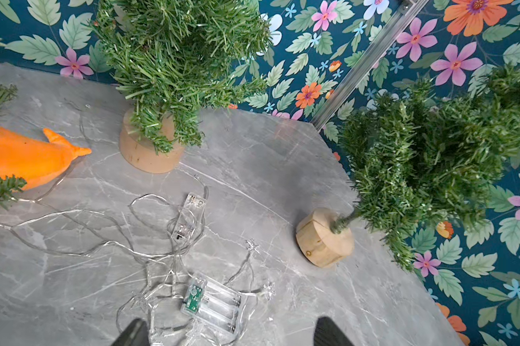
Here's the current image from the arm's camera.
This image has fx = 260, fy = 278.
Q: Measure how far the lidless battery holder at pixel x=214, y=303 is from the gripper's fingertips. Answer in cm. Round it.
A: 28
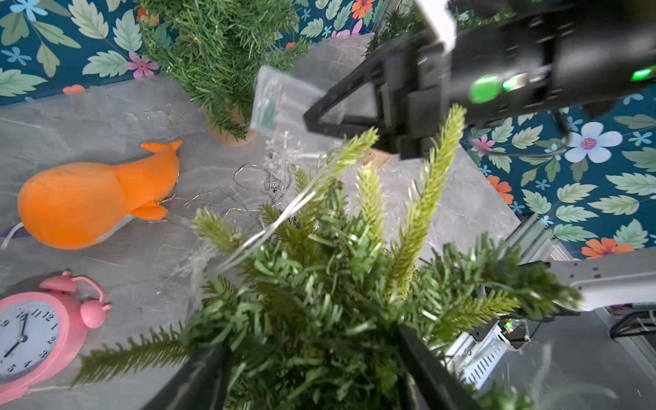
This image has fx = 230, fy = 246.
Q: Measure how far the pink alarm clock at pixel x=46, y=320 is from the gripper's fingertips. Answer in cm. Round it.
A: 41
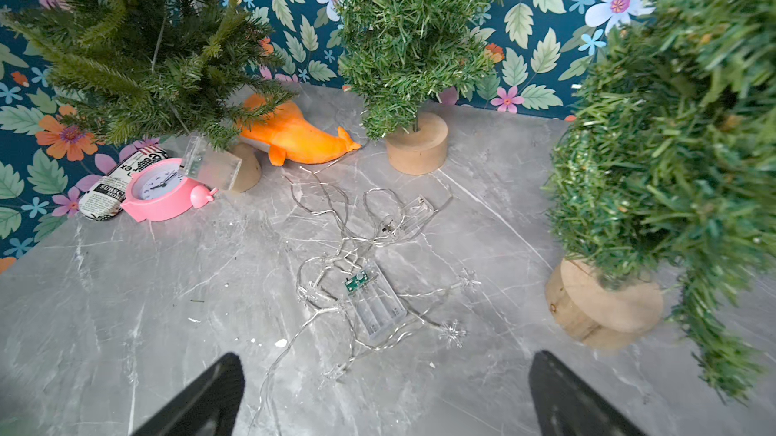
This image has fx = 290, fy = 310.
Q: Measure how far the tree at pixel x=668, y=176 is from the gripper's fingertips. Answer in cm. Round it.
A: 16
